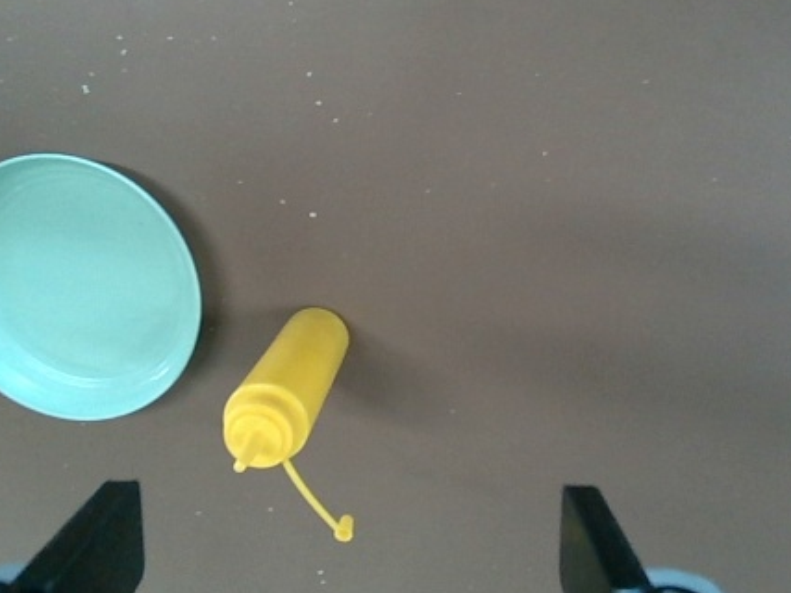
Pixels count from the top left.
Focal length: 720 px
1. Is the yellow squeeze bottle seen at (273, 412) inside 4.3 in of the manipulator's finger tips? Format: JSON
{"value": false}
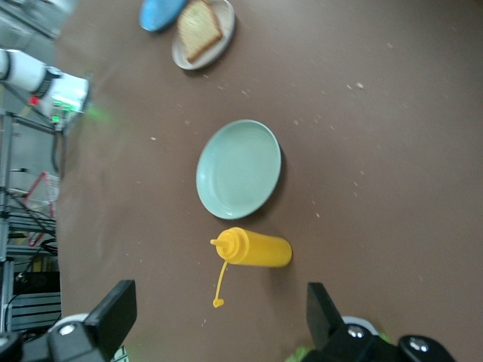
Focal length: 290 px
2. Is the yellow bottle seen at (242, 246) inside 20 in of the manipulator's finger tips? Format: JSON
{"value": true}
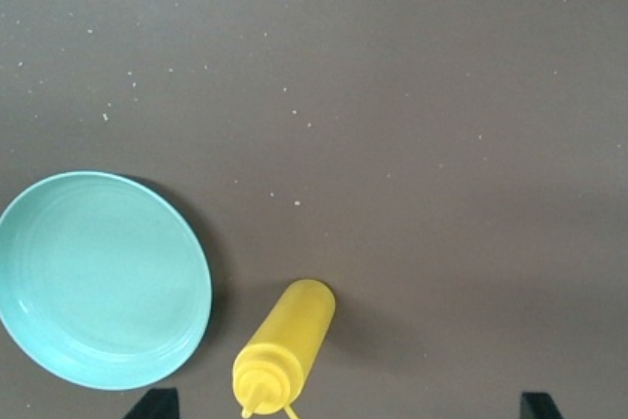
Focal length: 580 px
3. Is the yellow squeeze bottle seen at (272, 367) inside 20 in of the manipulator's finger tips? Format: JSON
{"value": true}
